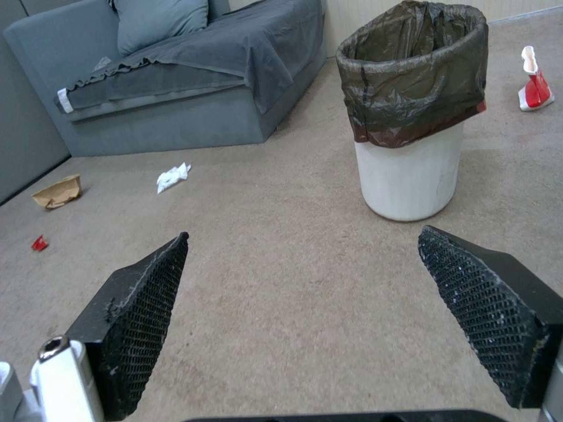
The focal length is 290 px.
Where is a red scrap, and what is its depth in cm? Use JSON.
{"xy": [39, 242], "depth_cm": 101.4}
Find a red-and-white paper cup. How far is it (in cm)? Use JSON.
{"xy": [533, 85], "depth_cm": 70.9}
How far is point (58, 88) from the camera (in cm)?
152.8
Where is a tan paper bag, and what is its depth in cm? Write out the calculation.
Location: (57, 190)
Edge pixels: (38, 204), (80, 183)
Size in pixels = √((80 - 38)² + (204 - 183)²) = 47 px
Actual size ≈ 18.8 cm
Distance from the camera = focal length × actual size / size in pixels = 290 × 18.8 / 47 = 116.0 cm
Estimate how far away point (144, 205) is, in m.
1.002
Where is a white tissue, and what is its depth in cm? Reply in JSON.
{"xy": [173, 176], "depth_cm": 107.7}
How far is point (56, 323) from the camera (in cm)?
70.7
